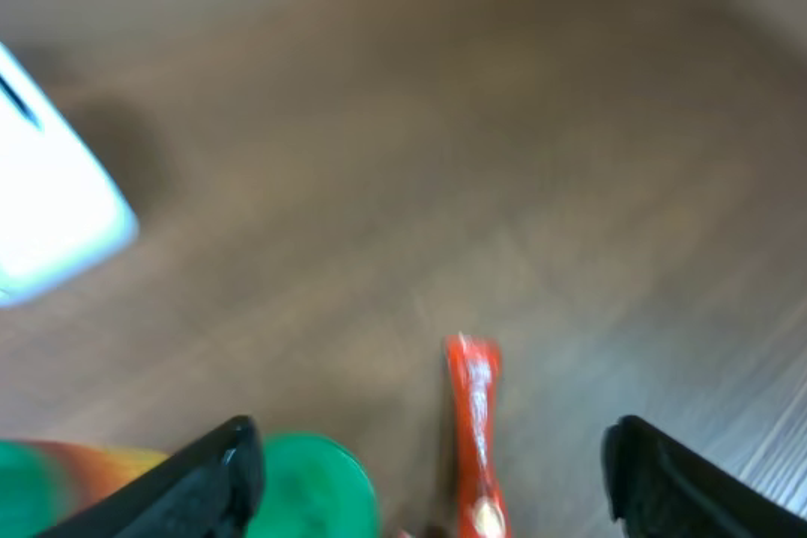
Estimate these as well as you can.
In the pointing direction, the distance still to close between the jaws and the sachet at (471, 434) is 5 inches.
In gripper coordinates, the vertical delta from the gripper's pointing axis to the green jar lid at (317, 486) is 3 inches down.
To line up with the green jar lid at (317, 486), the gripper must shift left.
Projected onto the approach axis, the distance from the fingertips to the white scanner at (29, 195) comes to 6 inches.
In the photo, the sachet at (471, 434) is found to the right of the gripper.
